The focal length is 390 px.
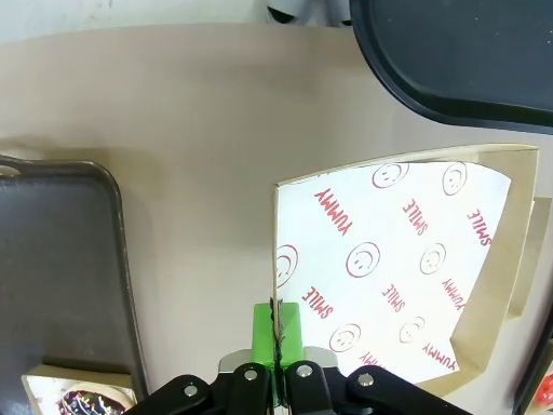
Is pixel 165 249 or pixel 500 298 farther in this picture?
pixel 165 249

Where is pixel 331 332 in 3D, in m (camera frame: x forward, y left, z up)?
(0.149, -0.022, -0.050)

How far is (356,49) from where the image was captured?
0.295 meters

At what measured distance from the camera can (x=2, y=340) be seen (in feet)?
1.139

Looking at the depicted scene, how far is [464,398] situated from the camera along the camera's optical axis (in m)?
0.444

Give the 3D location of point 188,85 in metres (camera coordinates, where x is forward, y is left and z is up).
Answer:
(0.292, 0.069, 0.095)

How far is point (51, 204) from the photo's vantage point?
0.308m

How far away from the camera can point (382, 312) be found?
0.151 metres

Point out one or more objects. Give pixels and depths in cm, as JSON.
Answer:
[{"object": "chocolate donut", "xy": [90, 410], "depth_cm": 34.0}, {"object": "lifted box", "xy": [404, 265], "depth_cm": 14.7}]

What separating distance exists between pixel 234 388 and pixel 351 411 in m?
0.031

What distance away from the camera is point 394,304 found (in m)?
0.152

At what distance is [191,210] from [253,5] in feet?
3.008

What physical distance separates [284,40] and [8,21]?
1.191 m

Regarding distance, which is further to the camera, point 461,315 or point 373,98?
point 373,98

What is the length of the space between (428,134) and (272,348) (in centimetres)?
26.9

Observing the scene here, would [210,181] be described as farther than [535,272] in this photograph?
No

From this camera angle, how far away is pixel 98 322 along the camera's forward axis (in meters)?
0.348

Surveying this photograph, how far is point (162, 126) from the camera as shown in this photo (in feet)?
0.985
